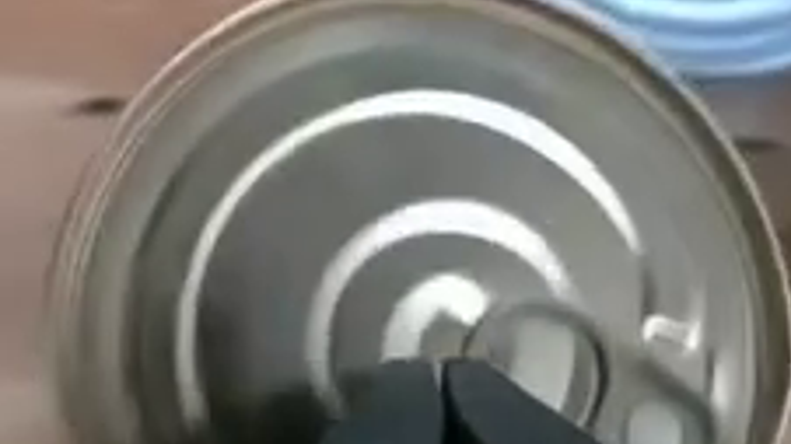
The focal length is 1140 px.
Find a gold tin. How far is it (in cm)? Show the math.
Pixel: (418, 291)
Opposite edges: (50, 309), (773, 224)
Apparent size = √((773 − 50)² + (309 − 224)²) = 728 px
Physical size ≈ 8.3 cm
Depth = focal length × physical size ÷ apparent size = 1140 × 8.3 ÷ 728 = 13.0 cm
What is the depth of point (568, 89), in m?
0.131
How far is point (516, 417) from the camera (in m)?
0.089
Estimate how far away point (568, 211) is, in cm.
13.1
